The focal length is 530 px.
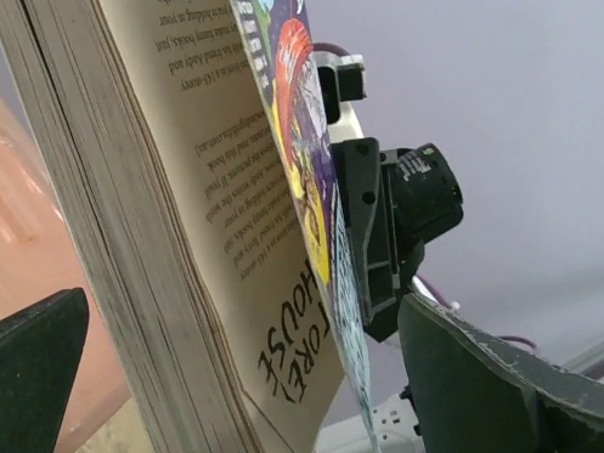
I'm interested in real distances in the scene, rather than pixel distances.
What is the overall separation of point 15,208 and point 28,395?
0.387 m

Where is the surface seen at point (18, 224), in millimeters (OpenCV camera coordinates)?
(-242, -2, 430)

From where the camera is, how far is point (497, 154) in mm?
810

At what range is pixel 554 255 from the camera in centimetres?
83.2

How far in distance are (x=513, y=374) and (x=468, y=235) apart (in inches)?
30.74

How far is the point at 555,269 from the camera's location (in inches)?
32.91

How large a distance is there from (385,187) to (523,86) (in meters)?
0.537

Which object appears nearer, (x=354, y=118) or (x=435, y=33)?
(x=354, y=118)

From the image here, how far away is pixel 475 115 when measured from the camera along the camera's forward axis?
803 millimetres

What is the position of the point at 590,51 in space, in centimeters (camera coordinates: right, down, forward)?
(41.3, -25.2, 77.1)

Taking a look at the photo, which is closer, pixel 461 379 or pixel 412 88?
pixel 461 379

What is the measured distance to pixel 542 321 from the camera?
0.854 m

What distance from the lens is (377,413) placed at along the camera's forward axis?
0.632 m

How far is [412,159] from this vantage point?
0.406 metres

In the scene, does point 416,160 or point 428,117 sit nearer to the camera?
point 416,160

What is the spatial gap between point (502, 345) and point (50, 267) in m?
0.414

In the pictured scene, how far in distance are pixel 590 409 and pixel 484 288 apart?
82.2cm

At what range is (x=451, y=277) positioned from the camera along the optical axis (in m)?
0.852

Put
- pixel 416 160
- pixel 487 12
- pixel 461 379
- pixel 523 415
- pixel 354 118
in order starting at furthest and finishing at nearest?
pixel 487 12 > pixel 416 160 > pixel 354 118 > pixel 461 379 > pixel 523 415

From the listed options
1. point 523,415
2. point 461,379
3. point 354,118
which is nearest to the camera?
point 523,415

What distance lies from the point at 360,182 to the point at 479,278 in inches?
23.76

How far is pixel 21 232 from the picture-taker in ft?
1.405

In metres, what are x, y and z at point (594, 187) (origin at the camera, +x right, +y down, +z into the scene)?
(0.436, -0.059, 0.806)
